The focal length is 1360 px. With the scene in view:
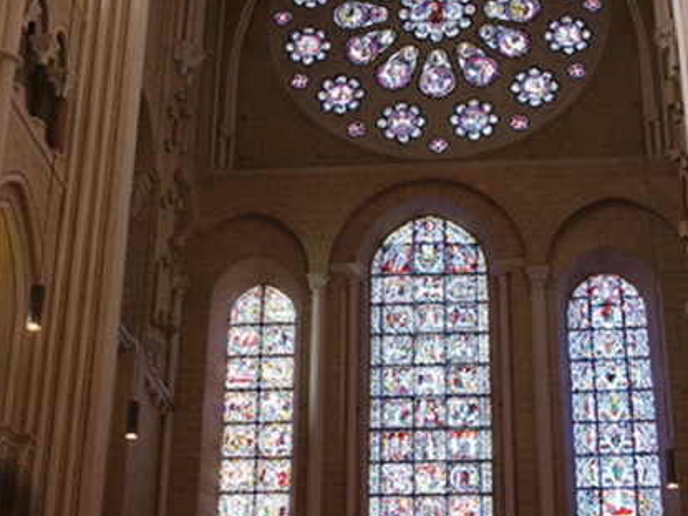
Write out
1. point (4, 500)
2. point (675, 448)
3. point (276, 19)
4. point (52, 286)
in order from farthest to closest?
point (276, 19), point (675, 448), point (52, 286), point (4, 500)

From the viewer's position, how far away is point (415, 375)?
21.4 meters

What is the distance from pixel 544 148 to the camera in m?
22.4

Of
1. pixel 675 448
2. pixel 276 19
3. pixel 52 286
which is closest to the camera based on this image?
pixel 52 286

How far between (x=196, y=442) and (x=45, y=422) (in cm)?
706

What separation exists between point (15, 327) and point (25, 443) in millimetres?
1163

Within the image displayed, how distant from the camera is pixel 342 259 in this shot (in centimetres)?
2173

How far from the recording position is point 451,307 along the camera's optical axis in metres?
21.8

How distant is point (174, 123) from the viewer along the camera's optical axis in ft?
68.8

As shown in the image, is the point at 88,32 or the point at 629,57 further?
the point at 629,57

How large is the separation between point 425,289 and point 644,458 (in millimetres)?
4348

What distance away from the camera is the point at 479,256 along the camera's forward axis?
22098 mm

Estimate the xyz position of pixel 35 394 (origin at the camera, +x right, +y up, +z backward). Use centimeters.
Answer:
(-307, -135, -1360)

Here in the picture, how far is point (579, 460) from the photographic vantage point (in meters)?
20.6

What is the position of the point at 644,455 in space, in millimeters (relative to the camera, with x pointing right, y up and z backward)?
(4540, -2984, -20560)

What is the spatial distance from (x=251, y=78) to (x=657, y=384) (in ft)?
28.4

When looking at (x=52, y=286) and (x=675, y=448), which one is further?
(x=675, y=448)

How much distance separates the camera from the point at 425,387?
2132 centimetres

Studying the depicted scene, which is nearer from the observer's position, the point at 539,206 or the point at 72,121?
the point at 72,121

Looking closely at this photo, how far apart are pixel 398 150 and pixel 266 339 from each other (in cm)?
387

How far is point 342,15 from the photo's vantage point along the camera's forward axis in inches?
953

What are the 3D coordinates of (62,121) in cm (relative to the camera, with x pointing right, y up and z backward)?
(-303, 146, -1461)

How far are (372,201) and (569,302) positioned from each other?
3.57 metres
